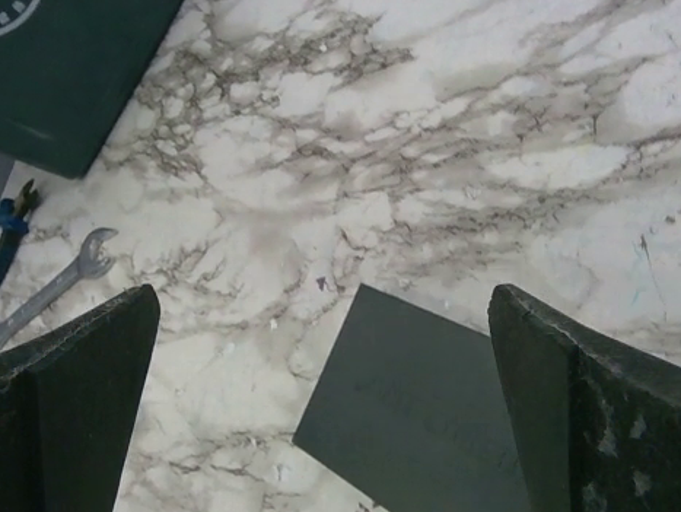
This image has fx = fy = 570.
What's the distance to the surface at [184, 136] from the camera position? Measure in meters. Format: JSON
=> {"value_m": 0.518}
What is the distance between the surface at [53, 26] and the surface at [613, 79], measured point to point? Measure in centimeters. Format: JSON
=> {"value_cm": 46.4}
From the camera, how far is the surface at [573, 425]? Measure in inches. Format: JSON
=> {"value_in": 3.8}
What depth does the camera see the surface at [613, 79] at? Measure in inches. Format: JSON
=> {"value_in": 12.3}
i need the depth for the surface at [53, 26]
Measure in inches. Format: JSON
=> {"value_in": 19.7}
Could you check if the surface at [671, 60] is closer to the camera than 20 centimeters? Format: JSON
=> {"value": false}
